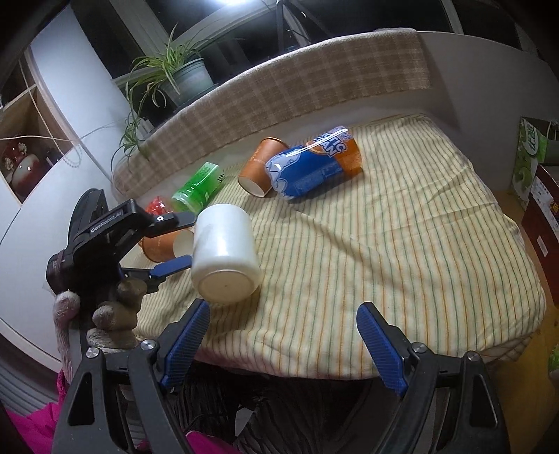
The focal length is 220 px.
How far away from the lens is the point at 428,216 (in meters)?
0.187

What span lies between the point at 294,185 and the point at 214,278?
0.518 feet

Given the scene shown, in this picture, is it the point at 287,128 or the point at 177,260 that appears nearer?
the point at 177,260

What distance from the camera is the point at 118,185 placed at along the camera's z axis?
58.8 cm

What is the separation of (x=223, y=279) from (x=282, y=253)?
8.4 centimetres

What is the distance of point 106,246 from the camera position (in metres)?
0.142

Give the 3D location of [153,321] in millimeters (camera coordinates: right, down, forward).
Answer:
(-196, 123, 272)

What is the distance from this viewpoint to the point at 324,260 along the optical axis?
219 mm

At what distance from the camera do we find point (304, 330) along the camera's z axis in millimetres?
180

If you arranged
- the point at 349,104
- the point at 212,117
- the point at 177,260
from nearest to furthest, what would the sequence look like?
the point at 177,260
the point at 349,104
the point at 212,117

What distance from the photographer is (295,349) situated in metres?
0.170

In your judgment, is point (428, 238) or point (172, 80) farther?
point (172, 80)

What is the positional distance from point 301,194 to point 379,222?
0.118 m

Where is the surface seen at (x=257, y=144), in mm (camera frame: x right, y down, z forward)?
(-53, -220, 448)

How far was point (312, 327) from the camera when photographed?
17.9 centimetres

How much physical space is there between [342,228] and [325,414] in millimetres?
321

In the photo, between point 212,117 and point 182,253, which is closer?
point 182,253

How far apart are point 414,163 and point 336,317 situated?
0.763 feet

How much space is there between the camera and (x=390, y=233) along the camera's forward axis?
0.654 ft

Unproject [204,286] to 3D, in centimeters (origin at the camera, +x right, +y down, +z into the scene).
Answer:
(-7.4, 4.3, 19.4)

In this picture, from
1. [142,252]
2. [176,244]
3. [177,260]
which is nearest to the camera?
[177,260]

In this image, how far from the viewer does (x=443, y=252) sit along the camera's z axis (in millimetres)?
157
